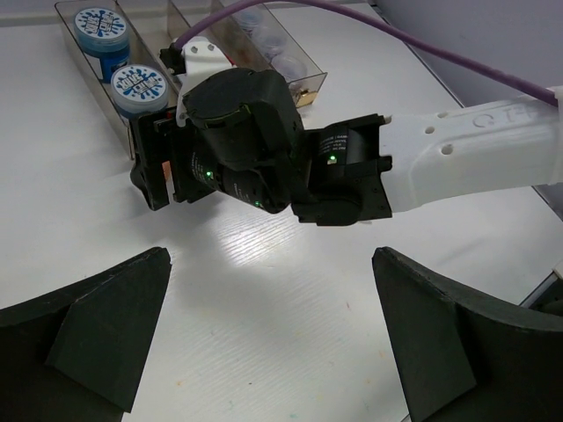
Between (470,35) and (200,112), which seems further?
(470,35)

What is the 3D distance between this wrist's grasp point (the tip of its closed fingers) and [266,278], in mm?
269

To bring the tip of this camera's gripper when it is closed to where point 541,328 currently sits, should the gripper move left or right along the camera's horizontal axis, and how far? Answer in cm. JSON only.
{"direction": "right", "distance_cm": 5.0}

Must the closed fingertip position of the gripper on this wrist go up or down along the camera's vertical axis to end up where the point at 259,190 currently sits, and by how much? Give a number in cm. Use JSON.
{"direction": "up", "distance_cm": 3.7}

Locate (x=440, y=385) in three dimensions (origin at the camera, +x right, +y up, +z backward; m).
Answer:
(0.041, -0.044, -0.089)

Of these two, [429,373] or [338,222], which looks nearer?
[429,373]

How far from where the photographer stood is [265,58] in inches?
20.62

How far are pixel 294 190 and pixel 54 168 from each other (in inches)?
11.85

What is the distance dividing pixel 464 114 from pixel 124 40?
41.6 cm

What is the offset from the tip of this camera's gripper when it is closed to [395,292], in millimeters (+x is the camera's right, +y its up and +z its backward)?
(46, -11, 26)

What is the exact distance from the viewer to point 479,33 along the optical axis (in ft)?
2.340

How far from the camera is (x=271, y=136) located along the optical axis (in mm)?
242

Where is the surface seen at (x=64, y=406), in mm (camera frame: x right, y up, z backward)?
(-52, -45, -81)

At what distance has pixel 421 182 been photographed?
246 mm

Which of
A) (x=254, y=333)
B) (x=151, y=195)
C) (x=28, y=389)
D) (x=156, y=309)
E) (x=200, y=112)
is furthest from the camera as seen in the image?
(x=254, y=333)

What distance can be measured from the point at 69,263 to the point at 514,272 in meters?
0.619

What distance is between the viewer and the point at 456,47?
2.491 ft

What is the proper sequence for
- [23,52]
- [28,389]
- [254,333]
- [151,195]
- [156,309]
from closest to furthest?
[28,389], [156,309], [151,195], [254,333], [23,52]

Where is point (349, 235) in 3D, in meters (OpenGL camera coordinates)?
(0.091, -0.027, -0.479)

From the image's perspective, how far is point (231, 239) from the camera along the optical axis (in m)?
0.421

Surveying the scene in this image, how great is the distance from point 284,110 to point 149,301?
16.3 centimetres

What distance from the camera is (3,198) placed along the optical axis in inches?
14.18

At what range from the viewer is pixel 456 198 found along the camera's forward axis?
0.586 metres

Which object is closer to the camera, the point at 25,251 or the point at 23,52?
the point at 25,251

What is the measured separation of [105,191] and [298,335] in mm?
279

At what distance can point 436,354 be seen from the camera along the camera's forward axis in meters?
0.090

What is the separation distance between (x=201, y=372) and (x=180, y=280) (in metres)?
0.098
